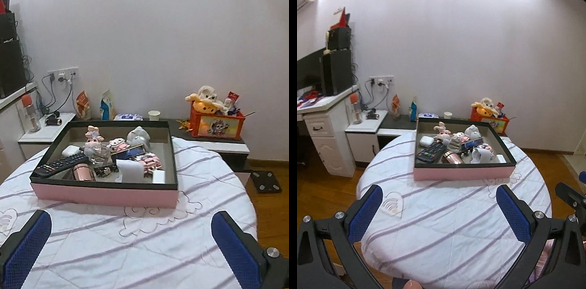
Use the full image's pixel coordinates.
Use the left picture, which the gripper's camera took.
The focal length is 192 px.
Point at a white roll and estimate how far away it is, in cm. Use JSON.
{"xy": [130, 171], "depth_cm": 36.1}
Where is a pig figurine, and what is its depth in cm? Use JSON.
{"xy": [92, 138], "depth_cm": 46.6}
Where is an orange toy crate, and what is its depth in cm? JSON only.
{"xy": [215, 122], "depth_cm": 104.7}
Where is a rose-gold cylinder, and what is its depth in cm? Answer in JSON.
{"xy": [82, 171], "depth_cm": 36.3}
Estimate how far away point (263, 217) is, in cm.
104.4
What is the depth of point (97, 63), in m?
1.163
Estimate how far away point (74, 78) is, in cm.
123.9
